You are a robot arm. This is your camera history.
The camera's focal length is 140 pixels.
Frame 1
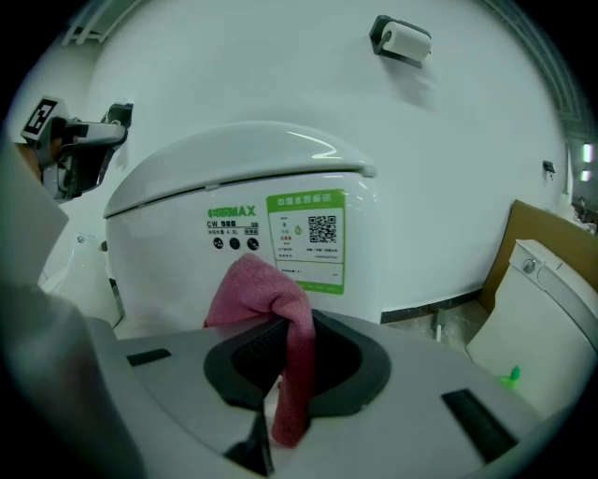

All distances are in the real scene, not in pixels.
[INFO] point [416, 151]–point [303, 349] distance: 20 inches
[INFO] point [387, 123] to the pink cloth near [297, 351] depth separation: 7 inches
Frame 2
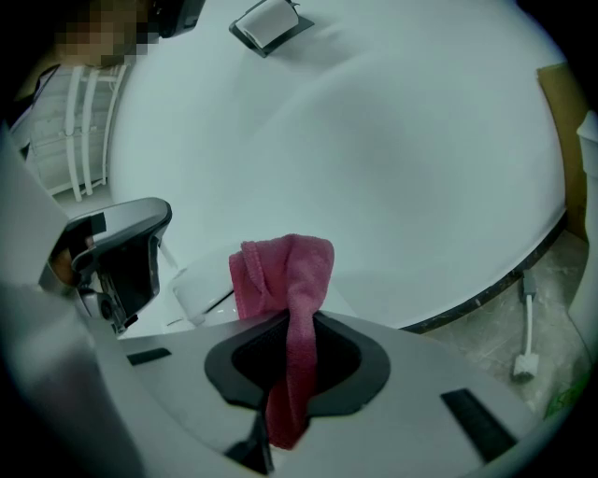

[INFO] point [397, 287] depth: 13 inches
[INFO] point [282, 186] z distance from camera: 13 inches
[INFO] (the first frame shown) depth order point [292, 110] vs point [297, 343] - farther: point [292, 110]
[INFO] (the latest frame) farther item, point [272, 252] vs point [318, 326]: point [272, 252]
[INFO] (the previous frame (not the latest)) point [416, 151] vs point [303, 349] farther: point [416, 151]
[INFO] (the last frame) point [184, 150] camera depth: 14 inches
